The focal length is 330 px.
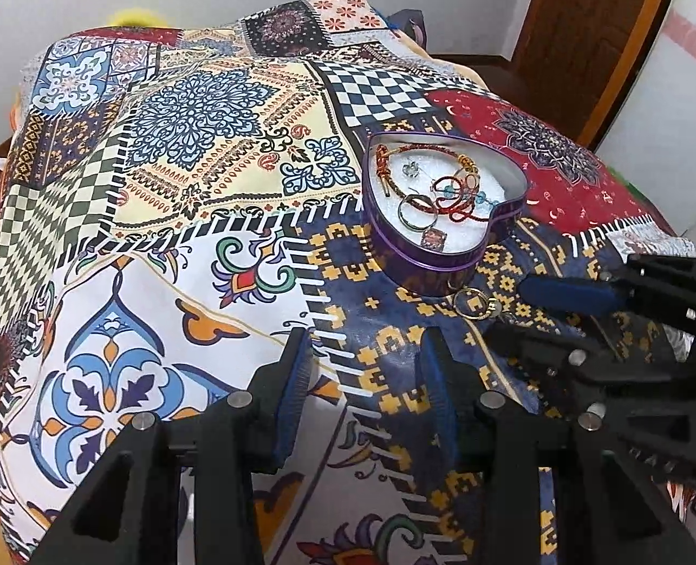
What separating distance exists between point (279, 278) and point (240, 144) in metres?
0.109

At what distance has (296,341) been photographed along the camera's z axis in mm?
116

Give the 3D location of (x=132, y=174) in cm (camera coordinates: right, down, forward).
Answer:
(-15.3, -7.1, 18.9)

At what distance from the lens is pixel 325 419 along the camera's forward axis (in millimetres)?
119

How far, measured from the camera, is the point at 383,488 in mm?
102

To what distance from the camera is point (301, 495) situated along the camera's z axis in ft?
0.297

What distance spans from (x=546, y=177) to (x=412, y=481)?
0.225 m

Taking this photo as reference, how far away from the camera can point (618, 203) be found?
20.7 cm

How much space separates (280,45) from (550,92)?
5.684ft

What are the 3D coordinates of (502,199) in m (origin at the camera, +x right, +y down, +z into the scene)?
(0.085, -0.045, 0.166)

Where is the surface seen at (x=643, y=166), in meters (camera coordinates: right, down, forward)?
(0.977, -0.360, 0.725)

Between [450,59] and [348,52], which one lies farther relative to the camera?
[450,59]

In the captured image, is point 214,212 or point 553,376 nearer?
point 553,376

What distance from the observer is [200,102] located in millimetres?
224

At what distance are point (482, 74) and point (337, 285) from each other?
6.617 ft

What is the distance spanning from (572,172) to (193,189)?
0.284 metres

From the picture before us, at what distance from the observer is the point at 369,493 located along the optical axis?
97mm

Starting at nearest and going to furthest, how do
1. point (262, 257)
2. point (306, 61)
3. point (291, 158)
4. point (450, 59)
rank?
1. point (262, 257)
2. point (291, 158)
3. point (306, 61)
4. point (450, 59)

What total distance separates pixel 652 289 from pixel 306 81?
294mm

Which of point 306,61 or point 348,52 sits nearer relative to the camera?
point 306,61

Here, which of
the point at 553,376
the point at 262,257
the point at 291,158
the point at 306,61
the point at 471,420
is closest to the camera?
the point at 471,420

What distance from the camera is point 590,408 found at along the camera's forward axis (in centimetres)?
8.5

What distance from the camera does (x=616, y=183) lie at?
8.92 inches
